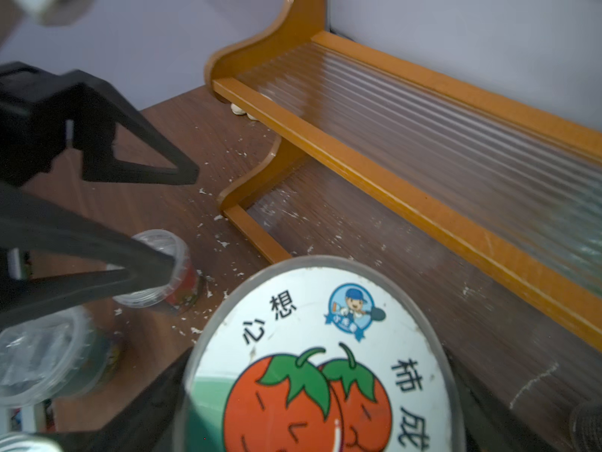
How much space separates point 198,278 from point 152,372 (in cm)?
8.8

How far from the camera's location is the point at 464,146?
0.17m

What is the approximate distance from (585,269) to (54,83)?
28.2cm

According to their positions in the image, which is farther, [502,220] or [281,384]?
[502,220]

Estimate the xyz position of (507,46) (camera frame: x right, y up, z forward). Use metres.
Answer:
(0.347, 0.279, 0.401)

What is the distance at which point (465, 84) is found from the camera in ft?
0.62

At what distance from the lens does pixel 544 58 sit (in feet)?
1.21

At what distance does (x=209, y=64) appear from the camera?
21.7 centimetres

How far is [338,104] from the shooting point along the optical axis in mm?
206

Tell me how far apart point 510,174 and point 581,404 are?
0.20 meters

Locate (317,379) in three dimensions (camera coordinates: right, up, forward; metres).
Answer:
(0.005, -0.040, 0.071)

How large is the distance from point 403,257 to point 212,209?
25.0cm

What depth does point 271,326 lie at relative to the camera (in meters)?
0.08

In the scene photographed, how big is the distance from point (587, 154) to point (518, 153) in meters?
0.04

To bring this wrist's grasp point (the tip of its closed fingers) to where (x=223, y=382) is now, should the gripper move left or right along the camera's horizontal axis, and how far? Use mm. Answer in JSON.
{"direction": "left", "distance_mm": 27}

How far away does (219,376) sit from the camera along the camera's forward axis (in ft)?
0.24

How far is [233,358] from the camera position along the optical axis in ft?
0.25

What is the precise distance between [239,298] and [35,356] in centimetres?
23.2

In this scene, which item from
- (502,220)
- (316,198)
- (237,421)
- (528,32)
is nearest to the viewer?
(237,421)

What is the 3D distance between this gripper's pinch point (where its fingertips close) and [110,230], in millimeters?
96

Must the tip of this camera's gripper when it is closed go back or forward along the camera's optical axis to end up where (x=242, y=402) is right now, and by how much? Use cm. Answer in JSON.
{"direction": "back", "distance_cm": 2.6}

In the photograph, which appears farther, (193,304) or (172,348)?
(193,304)

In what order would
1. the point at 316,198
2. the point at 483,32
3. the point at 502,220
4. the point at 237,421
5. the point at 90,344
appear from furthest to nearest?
the point at 483,32 → the point at 316,198 → the point at 90,344 → the point at 502,220 → the point at 237,421

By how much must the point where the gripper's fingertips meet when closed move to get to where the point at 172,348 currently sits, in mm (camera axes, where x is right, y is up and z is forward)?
(-131, -63, 162)

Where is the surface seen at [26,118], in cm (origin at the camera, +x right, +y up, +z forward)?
(-12.6, 4.6, 12.2)

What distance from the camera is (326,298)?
82 millimetres
